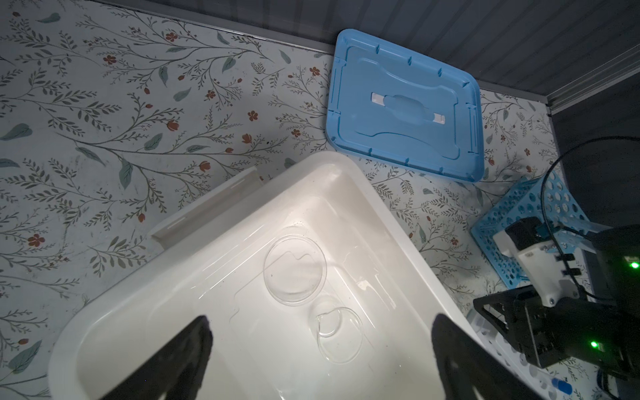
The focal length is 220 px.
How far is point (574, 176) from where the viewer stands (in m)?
0.575

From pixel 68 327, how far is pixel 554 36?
0.790m

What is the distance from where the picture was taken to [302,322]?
12.69 inches

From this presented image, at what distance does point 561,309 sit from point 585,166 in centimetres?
54.1

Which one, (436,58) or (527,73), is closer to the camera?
(436,58)

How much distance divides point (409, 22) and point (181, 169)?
0.472 meters

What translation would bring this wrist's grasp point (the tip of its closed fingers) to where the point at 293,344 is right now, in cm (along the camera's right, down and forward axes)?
(-3.7, 13.7, 21.9)

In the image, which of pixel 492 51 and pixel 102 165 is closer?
pixel 102 165

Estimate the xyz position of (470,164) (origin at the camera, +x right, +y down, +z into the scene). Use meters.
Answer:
(0.308, -0.069, 0.460)

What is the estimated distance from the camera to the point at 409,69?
47.2 cm

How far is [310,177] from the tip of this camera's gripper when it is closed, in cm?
12.0

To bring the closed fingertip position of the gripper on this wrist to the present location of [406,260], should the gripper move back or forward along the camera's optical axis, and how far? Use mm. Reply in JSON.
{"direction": "forward", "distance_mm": 100}

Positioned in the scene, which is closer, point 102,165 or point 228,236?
point 228,236

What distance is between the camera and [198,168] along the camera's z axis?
0.332 meters

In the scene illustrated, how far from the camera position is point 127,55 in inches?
13.37

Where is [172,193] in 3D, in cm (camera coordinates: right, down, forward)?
(-20.8, -0.8, 31.6)

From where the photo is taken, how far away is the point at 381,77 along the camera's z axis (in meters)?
0.450

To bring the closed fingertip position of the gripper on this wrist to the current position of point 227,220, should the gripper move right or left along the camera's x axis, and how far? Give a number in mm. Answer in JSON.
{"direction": "left", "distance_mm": 67}

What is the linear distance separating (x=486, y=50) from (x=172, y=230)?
646mm

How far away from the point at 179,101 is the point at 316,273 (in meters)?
0.324

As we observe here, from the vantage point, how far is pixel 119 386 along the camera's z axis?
0.063 m

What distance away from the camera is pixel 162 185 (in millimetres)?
315

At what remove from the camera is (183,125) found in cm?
34.0

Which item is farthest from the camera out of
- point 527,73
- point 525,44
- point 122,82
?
point 527,73

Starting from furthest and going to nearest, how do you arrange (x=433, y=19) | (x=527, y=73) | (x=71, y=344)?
(x=527, y=73) → (x=433, y=19) → (x=71, y=344)

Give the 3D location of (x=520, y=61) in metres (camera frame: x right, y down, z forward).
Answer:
(0.451, -0.293, 0.505)

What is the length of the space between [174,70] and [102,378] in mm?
376
